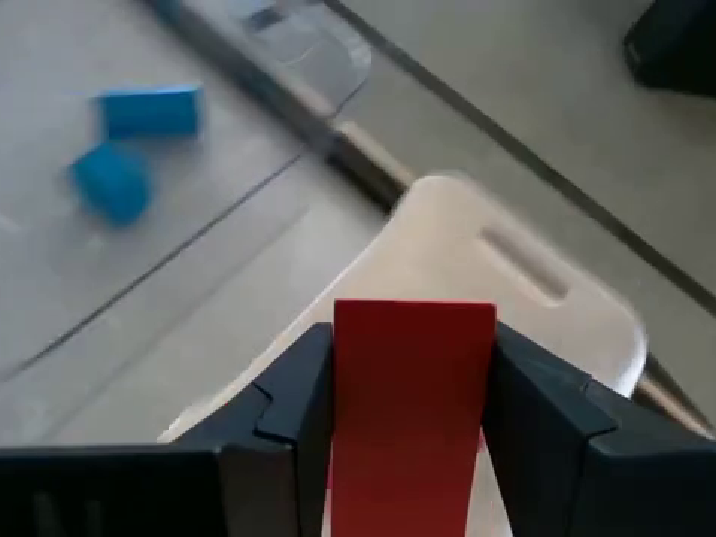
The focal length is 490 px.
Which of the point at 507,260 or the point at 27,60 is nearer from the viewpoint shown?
the point at 507,260

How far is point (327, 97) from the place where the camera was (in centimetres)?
34.4

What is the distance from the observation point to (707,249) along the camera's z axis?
153.8cm

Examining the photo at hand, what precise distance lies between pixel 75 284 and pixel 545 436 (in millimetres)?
257

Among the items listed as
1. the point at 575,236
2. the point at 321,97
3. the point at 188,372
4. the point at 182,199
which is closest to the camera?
the point at 188,372

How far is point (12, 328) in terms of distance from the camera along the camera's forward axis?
24.2 centimetres

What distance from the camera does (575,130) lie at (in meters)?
1.65

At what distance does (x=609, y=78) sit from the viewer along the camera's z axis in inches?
71.76

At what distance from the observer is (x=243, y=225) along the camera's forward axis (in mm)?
295

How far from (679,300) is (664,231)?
9.47 inches

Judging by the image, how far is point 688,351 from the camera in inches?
53.35

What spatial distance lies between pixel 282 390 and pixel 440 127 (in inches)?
61.11

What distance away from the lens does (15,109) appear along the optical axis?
0.29 metres

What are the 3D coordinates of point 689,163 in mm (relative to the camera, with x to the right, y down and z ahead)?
(1200, -380, 1710)

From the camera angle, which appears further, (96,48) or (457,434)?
(96,48)

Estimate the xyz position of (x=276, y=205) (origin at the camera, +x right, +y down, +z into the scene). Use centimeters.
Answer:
(-5.1, -4.0, 30.7)

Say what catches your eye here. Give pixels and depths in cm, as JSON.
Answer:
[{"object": "red block", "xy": [413, 391], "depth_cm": 9.5}, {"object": "white bin", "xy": [521, 291], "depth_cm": 26.5}]

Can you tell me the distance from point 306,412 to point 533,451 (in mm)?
37
